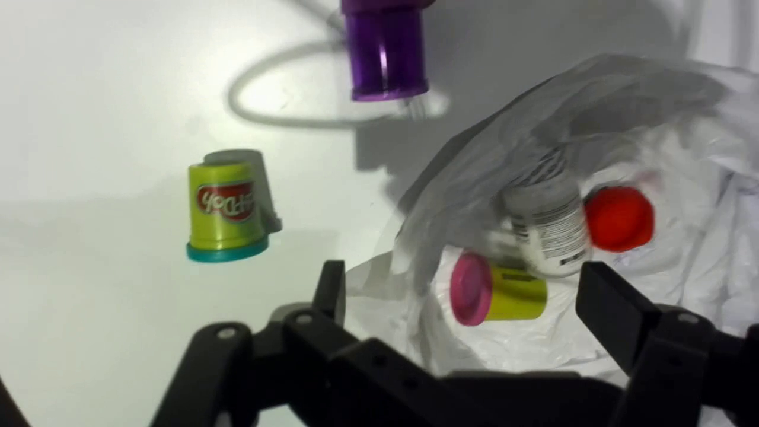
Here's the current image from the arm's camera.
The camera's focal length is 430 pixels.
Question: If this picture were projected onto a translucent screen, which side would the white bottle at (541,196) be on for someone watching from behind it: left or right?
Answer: left

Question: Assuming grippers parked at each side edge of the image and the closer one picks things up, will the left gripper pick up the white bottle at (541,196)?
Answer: no

